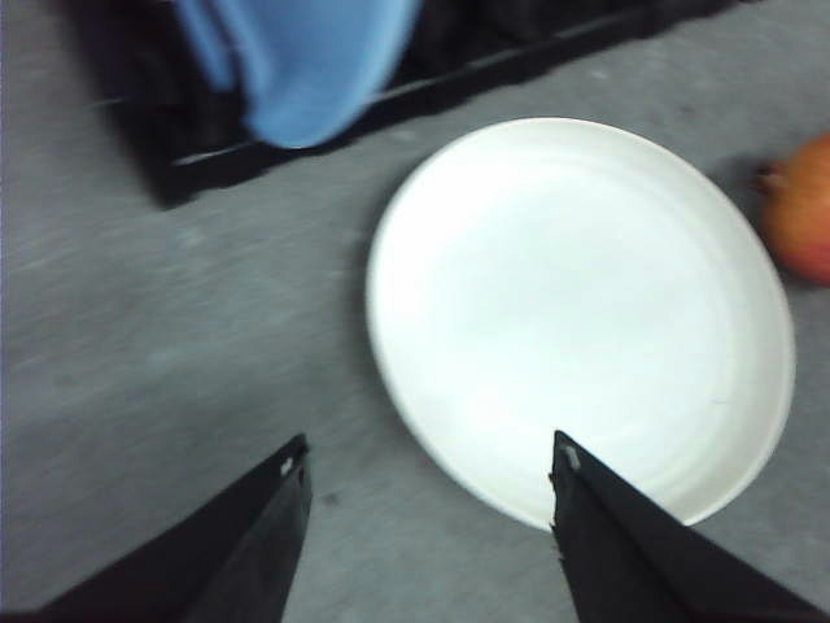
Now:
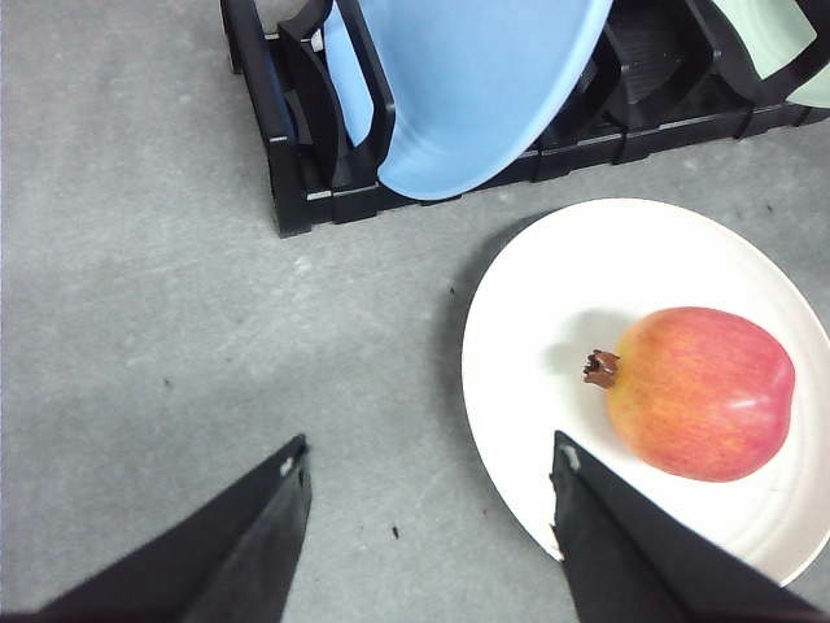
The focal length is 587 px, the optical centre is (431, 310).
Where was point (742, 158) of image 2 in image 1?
[652, 60]
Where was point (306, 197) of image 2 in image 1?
[177, 162]
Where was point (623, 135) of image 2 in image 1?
[518, 50]
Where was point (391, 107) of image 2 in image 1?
[242, 48]
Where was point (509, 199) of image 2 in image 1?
[408, 137]
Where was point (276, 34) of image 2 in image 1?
out of view
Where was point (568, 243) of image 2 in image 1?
[475, 175]
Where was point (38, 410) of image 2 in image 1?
out of view
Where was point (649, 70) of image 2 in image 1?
out of view
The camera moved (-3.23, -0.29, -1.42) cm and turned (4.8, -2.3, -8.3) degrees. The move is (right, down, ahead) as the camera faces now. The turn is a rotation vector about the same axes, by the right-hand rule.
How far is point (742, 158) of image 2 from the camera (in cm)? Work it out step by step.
In image 1: (652, 60)
Lens distortion: small
Corrected for the turn = (652, 60) rotated by (-4.8, 2.3, 8.3) degrees = (702, 148)
Disparity in x = 702 - 742 = -40 px
Pixels from centre = 702 - 431 = 271 px
Depth = (focal length * move right - pixels from centre * move ahead) / disparity = (587 * (-3.23) - 271 * (-1.42)) / (-40) = (-1896.01 - (-384.82)) / (-40) = -1511.19 / (-40) = 37.8 cm
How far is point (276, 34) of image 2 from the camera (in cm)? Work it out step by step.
In image 1: out of view, so can't triangulate
Depth by eye: about 33.2 cm
